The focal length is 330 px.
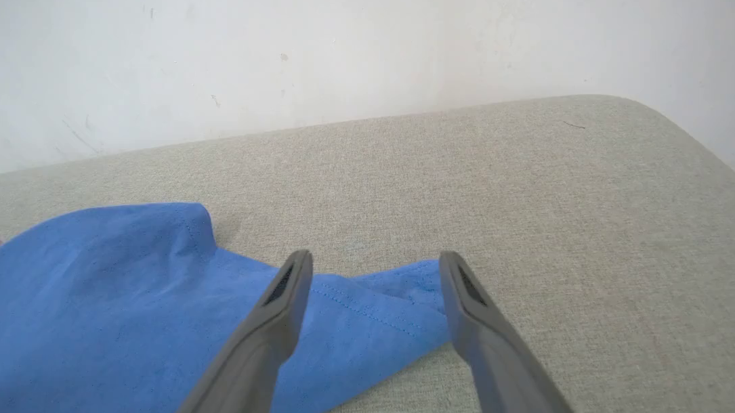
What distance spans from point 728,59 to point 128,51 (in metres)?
0.874

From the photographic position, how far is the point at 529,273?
8.14 inches

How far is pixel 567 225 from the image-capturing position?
9.24 inches

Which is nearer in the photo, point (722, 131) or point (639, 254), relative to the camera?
point (639, 254)

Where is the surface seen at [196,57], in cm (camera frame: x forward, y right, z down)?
(47.7, -24.2, -20.9)

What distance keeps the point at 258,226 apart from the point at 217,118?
355 millimetres

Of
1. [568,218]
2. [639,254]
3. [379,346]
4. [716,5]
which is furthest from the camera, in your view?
[716,5]

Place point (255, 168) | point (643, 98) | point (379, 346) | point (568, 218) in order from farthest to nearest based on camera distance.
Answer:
point (643, 98)
point (255, 168)
point (568, 218)
point (379, 346)

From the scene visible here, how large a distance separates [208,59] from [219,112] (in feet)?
0.269

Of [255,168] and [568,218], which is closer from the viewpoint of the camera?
[568,218]

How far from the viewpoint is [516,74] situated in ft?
1.609

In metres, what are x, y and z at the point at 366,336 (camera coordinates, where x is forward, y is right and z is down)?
(0.173, -0.001, 0.068)

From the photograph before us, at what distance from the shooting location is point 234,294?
0.194 metres

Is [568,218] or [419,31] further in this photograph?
[419,31]

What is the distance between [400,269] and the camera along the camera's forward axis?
0.689ft

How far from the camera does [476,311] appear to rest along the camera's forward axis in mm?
80

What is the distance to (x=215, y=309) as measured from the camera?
18.1 cm

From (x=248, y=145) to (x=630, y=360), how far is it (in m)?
0.383

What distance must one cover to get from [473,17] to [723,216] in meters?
0.352

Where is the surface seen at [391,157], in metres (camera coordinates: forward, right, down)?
(0.321, 0.023, -0.047)

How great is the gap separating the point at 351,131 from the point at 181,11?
0.927ft

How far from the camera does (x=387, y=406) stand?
162 mm

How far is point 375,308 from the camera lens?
0.602ft
